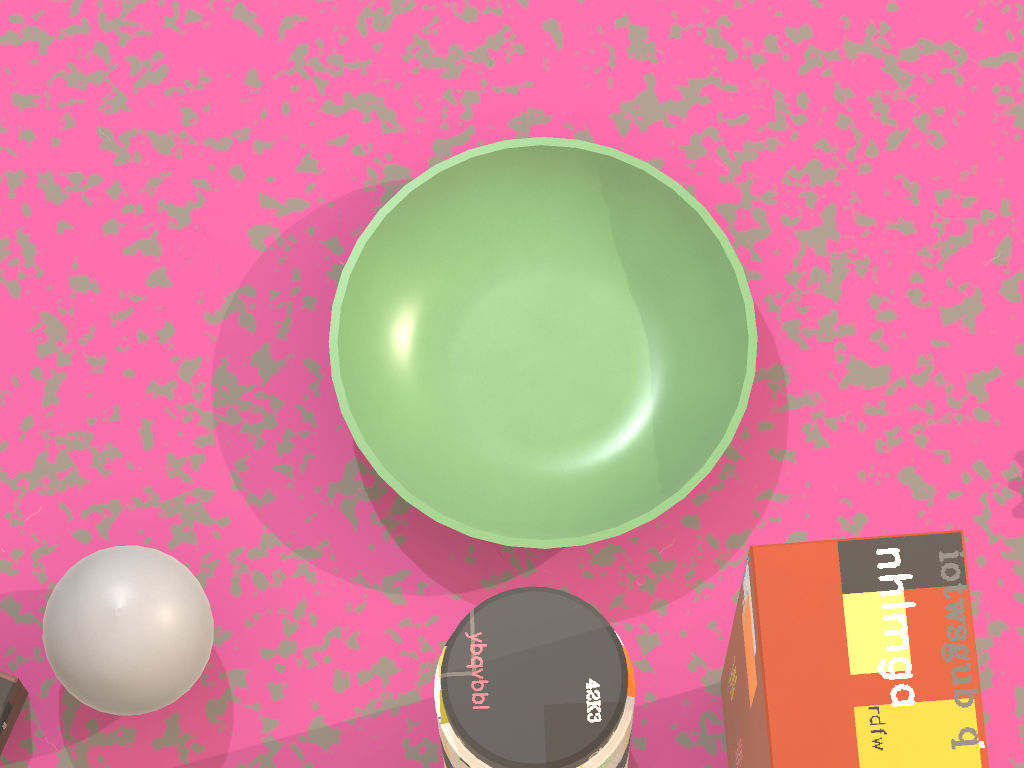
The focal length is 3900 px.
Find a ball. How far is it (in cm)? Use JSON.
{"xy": [128, 630], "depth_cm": 127.2}
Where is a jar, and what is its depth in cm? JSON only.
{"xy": [534, 685], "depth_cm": 117.3}
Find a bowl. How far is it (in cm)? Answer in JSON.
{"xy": [543, 342], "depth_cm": 135.1}
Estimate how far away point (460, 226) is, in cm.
135.5
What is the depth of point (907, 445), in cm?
134.4
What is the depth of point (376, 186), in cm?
137.1
